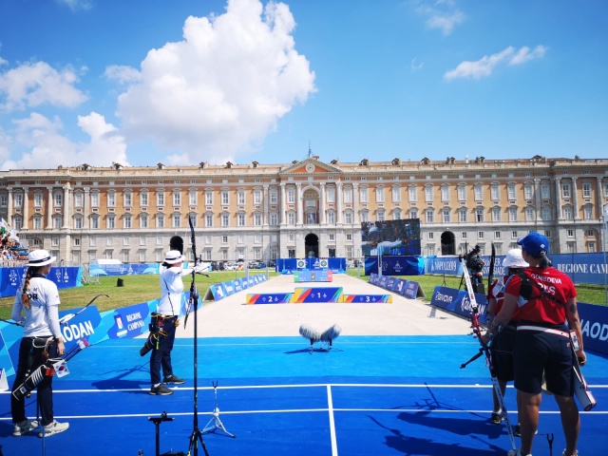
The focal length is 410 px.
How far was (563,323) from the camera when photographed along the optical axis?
3850 mm

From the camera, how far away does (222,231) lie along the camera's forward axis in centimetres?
7131

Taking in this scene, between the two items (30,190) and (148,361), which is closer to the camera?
(148,361)

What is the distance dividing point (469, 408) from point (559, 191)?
76592 millimetres

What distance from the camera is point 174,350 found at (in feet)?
32.2

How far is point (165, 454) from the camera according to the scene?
374 cm

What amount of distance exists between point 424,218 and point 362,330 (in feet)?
204

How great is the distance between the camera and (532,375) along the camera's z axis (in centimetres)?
379

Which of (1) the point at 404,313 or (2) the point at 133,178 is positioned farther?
(2) the point at 133,178

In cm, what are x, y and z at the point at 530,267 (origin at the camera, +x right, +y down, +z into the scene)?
(224, 39, 409)

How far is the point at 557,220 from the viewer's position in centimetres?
7025

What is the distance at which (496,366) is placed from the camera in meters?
5.09

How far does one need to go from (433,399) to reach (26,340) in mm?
5572

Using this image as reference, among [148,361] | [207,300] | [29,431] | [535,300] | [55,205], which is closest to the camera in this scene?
[535,300]

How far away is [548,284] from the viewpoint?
152 inches

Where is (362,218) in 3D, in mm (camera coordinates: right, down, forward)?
(10063, -1554, 71188)

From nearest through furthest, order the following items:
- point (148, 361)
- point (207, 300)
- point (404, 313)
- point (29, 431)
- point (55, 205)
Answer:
1. point (29, 431)
2. point (148, 361)
3. point (404, 313)
4. point (207, 300)
5. point (55, 205)

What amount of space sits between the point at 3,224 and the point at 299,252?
40957mm

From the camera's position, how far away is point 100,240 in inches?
2795

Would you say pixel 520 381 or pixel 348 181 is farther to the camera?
pixel 348 181

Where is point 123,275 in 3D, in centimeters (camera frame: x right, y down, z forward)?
(-2303, 614, 5288)

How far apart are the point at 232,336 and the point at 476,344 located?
6386mm

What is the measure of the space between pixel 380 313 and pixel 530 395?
12.5 meters
